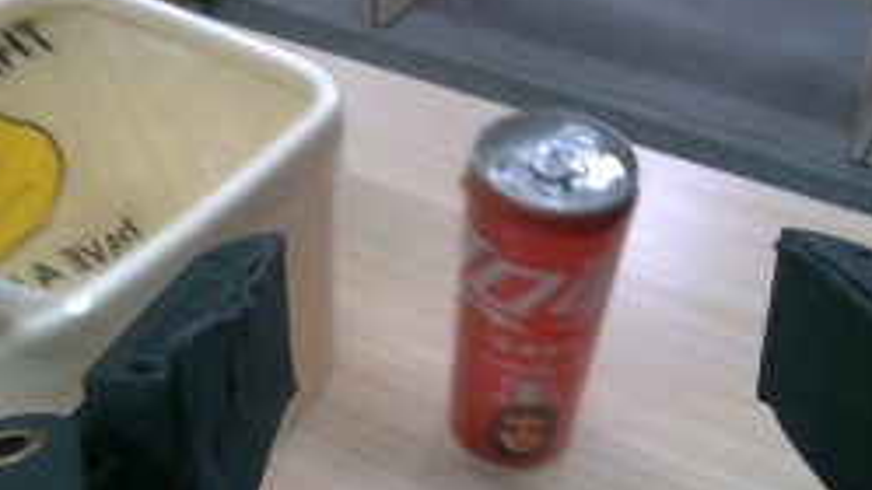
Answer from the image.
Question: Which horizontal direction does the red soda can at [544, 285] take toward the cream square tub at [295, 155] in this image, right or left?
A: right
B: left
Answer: B

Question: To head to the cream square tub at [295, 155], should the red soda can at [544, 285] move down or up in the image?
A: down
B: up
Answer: B

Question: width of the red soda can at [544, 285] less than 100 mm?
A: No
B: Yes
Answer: B

